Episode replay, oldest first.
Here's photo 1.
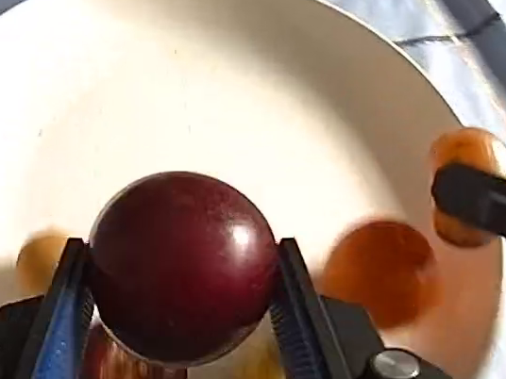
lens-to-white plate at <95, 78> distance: 0.28 metres
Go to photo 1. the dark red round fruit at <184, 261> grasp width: 0.04 metres
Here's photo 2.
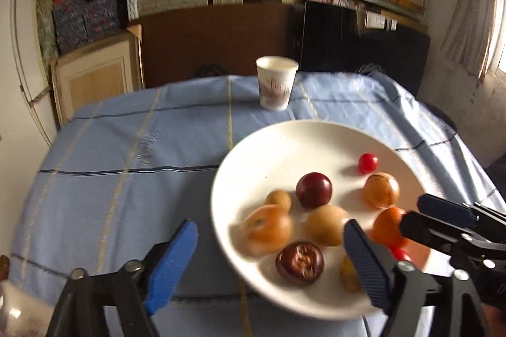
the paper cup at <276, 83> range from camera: 0.34 metres
